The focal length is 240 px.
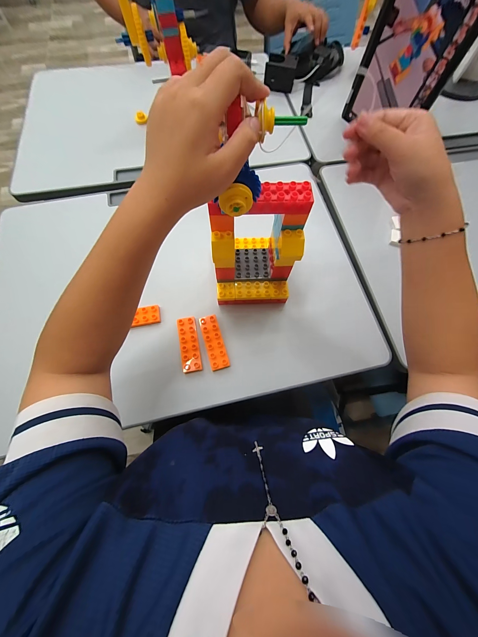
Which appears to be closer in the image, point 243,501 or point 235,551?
point 235,551

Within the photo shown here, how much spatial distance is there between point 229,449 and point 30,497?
6.59 inches

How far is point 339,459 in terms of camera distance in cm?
23.4

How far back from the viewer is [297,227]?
0.322 meters

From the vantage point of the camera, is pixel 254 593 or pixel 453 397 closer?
pixel 254 593

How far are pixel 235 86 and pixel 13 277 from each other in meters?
0.528

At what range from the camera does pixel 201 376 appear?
39.8cm

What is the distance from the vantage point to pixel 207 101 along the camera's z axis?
168mm

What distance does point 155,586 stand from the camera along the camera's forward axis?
0.150m

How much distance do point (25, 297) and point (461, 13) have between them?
2.994 feet

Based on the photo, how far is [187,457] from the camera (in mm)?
242

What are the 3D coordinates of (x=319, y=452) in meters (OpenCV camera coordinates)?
(0.082, 0.137, 0.242)

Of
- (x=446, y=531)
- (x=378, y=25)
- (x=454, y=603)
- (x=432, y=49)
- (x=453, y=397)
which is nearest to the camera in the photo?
(x=454, y=603)

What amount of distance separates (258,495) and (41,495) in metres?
0.168

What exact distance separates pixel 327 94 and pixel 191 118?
0.719 metres

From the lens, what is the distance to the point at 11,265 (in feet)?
1.521

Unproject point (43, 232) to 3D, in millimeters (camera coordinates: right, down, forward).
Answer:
(-420, -184, 508)

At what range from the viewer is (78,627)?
0.133m

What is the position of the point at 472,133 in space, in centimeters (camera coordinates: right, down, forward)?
(61.7, -48.9, 62.6)

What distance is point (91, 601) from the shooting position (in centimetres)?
14.2

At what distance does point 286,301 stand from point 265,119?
0.939ft

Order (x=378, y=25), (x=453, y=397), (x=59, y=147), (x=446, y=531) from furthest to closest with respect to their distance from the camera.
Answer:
(x=59, y=147), (x=378, y=25), (x=453, y=397), (x=446, y=531)

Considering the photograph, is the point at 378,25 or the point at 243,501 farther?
the point at 378,25
